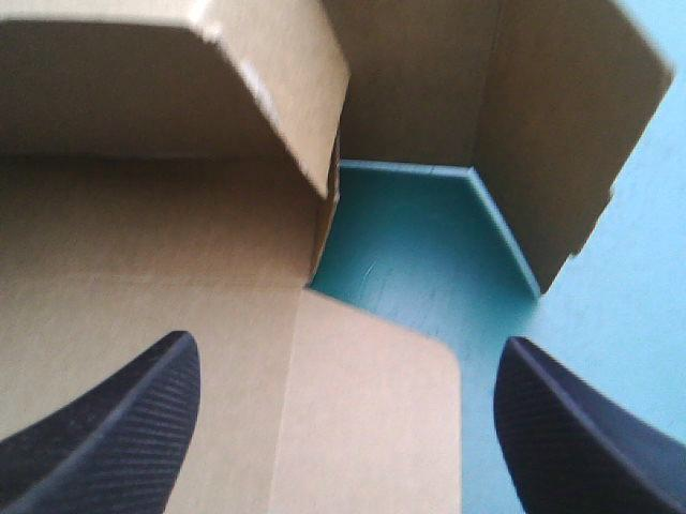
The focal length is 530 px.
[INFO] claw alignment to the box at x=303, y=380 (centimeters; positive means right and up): (-2.3, -10.8)
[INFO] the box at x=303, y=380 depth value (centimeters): 29.5
